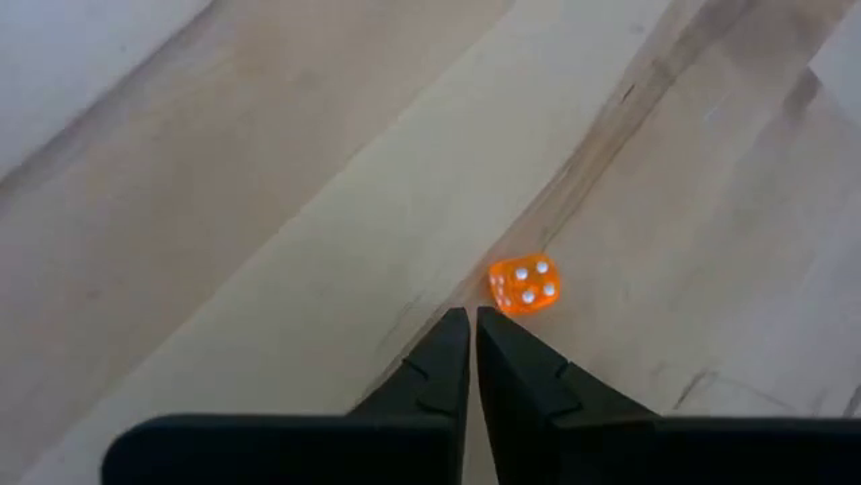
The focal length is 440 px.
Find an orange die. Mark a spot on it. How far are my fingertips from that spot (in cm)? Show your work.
Where the fingertips would meet: at (474, 323), depth ~ 11.0 cm
Orange die: at (521, 276), depth ~ 11.2 cm
Forward = object depth - fingertip depth = 11.2 - 11.0 = 0.2 cm
Right of the fingertips ~ 1.2 cm
Down from the fingertips ~ -1.1 cm
Total distance = sqrt(forward**2 + right**2 + down**2) = sqrt(0.2**2 + 1.2**2 + (-1.1)**2) = 1.6 cm
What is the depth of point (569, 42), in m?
0.136
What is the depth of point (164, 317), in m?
0.103
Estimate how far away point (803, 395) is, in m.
0.144
